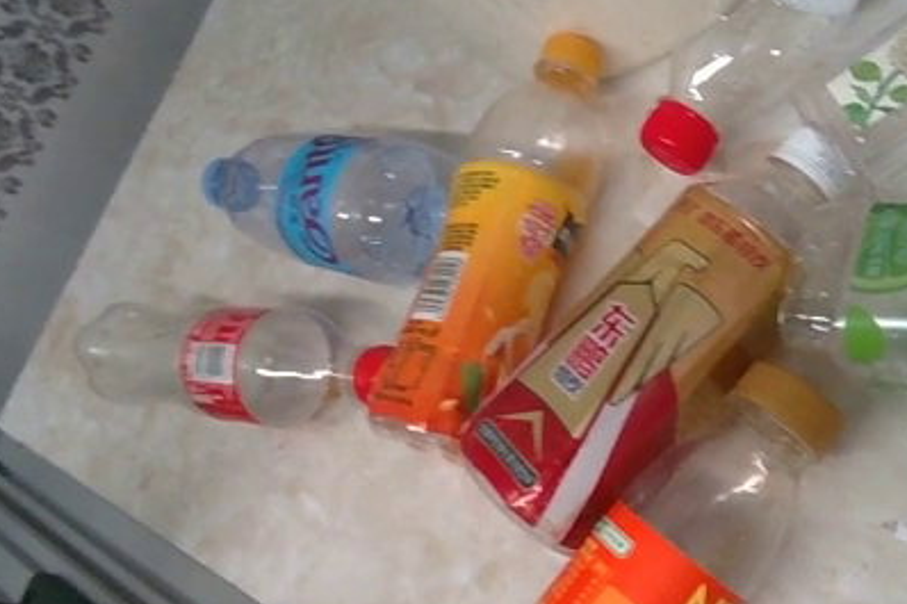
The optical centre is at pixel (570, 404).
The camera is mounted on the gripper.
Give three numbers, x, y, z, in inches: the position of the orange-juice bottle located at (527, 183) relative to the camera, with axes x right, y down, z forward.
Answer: (-0.7, -3.8, 15.3)
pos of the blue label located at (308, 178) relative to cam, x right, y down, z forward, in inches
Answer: (-5.1, -4.3, 17.3)
